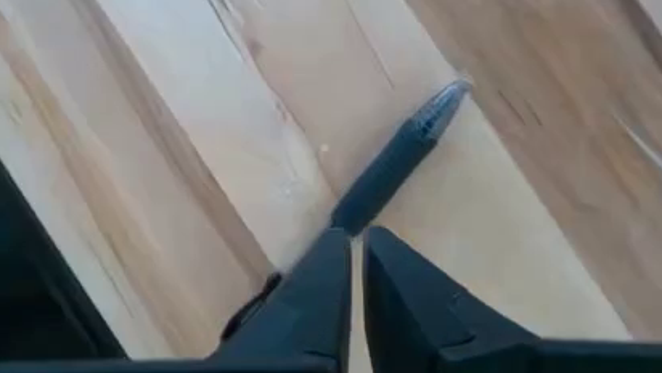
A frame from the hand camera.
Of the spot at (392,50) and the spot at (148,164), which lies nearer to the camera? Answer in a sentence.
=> Of the spot at (392,50) and the spot at (148,164), the lower depth value goes to the spot at (392,50).
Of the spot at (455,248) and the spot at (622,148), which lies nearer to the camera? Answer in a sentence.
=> Of the spot at (455,248) and the spot at (622,148), the lower depth value goes to the spot at (622,148).
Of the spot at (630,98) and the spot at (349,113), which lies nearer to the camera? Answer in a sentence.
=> Of the spot at (630,98) and the spot at (349,113), the lower depth value goes to the spot at (630,98).
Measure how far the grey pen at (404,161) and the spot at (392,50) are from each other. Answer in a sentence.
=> The grey pen at (404,161) and the spot at (392,50) are 1.2 inches apart.
